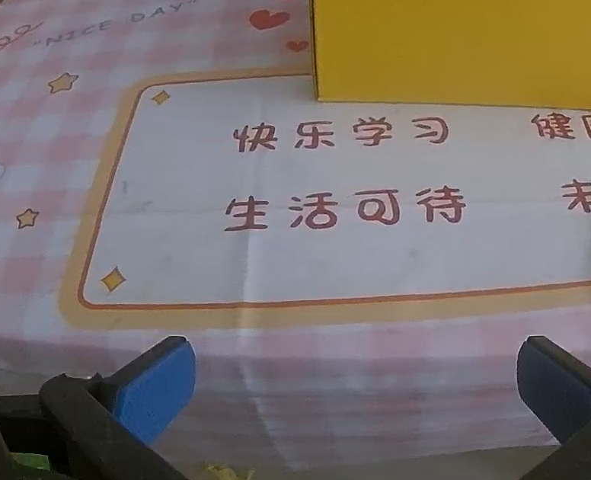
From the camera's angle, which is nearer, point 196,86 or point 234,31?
point 196,86

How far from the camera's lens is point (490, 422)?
27.8 centimetres

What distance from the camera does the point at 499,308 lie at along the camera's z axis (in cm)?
27.1

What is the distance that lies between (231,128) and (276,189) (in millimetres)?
65

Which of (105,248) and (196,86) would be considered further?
(196,86)

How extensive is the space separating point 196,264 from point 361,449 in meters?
0.136

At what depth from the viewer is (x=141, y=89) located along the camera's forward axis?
0.403 metres

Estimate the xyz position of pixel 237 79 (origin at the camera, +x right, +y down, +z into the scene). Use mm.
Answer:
(-43, -115, 399)

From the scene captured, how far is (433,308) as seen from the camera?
0.274 meters

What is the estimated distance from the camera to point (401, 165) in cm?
33.5

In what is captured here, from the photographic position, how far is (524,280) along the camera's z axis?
279 mm

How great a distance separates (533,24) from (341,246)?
7.10 inches

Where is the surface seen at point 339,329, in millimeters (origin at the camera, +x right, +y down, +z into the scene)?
(21, 43, 272)

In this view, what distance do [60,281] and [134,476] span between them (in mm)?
261

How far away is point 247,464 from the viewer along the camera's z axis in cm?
33.0

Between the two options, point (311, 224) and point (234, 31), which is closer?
point (311, 224)

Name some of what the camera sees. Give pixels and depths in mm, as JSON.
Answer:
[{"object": "pink checked tablecloth", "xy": [145, 45], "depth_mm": 441}, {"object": "yellow cardboard box", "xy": [487, 30], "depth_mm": 316}]

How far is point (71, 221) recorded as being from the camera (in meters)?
0.326
